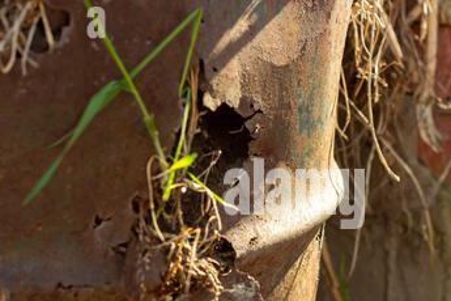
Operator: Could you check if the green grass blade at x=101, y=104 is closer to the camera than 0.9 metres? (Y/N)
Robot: N
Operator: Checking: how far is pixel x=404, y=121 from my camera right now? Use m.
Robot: It's roughly 1.592 metres from the lens.
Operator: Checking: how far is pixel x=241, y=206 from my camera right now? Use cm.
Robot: That's 121.7 centimetres.
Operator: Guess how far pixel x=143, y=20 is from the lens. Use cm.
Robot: Pixel x=143, y=20 sits about 114.0 centimetres away.
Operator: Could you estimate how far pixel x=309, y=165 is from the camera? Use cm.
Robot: It's roughly 127.6 centimetres from the lens.
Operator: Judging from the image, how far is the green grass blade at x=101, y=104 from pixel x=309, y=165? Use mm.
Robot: Around 212 millimetres, point to point.
